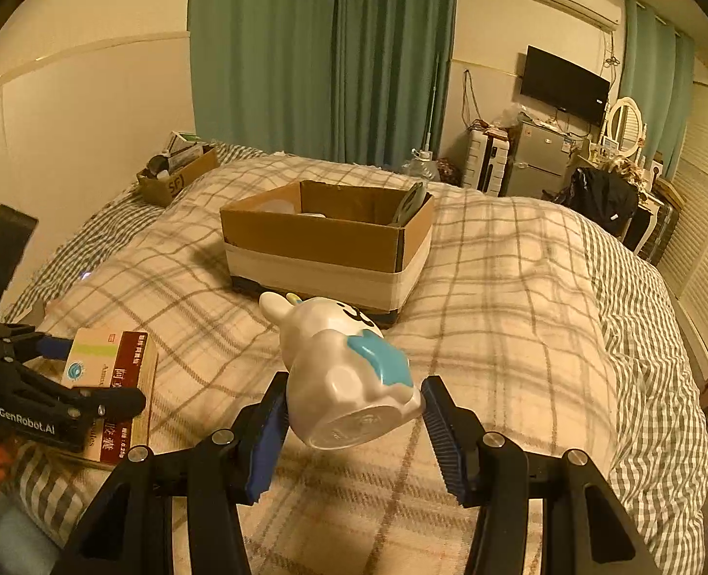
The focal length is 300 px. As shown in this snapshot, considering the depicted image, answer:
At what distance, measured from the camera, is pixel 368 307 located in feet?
1.001

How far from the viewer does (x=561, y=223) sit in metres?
0.420

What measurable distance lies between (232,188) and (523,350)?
0.545 m

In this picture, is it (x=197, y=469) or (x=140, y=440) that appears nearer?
(x=197, y=469)

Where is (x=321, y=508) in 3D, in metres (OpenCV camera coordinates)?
(-0.016, 0.104, 0.114)

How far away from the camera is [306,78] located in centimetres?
172.8

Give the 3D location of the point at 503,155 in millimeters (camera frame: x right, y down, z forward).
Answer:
(999, -900, 1711)

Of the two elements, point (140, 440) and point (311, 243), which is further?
point (311, 243)

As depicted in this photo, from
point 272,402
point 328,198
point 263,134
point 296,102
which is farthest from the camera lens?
point 296,102

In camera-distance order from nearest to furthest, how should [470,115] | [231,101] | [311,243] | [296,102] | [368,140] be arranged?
[311,243], [231,101], [296,102], [470,115], [368,140]

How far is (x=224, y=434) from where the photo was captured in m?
0.072

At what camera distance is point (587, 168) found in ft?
3.555

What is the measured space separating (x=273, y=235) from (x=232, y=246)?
0.069 meters

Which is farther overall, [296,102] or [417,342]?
[296,102]

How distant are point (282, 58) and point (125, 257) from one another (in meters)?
1.689

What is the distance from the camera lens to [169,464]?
0.198ft

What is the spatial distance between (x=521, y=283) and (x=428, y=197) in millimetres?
168

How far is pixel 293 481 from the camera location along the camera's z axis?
13.0 cm

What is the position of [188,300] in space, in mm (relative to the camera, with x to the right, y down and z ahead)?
(-183, 12, 297)

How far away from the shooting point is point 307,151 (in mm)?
2096

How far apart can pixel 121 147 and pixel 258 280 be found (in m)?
0.792

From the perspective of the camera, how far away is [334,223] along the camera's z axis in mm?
274
